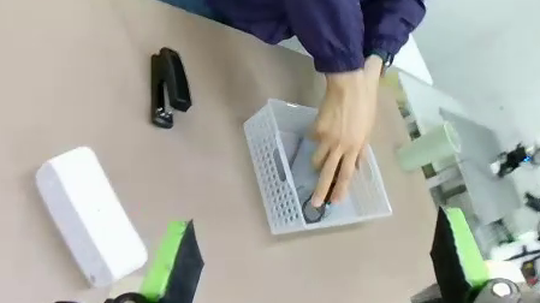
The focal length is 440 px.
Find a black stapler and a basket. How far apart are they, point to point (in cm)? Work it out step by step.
Black stapler: pixel (168, 75), depth ≈ 58.5 cm
Basket: pixel (276, 131), depth ≈ 65.9 cm
Difference in the image plane ≈ 16.8 cm
Depth difference = 65.9 - 58.5 = 7.4 cm
Straight-line distance = √(difference in the image plane² + depth difference²) = √(16.8² + 7.4²) = 18.4 cm
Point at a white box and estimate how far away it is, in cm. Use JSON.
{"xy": [105, 243], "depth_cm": 36.9}
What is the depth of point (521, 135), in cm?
303.1
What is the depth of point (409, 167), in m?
1.13
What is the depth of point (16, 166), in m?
0.40
